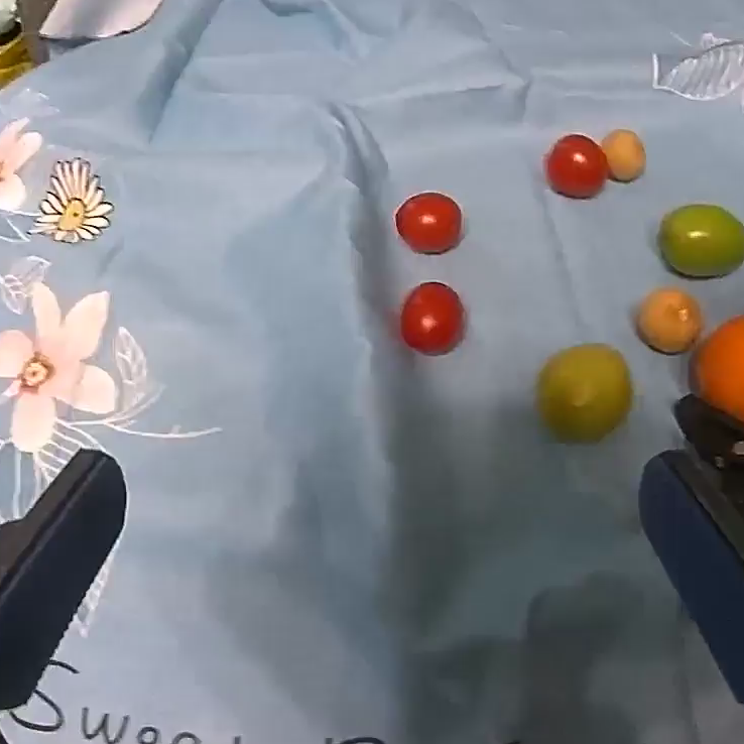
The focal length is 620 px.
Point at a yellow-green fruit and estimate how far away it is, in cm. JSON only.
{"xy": [587, 392], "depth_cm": 19.9}
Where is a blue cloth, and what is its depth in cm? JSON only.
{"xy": [363, 588], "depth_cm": 18.2}
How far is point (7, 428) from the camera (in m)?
0.23
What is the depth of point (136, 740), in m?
0.15
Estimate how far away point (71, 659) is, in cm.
16.5
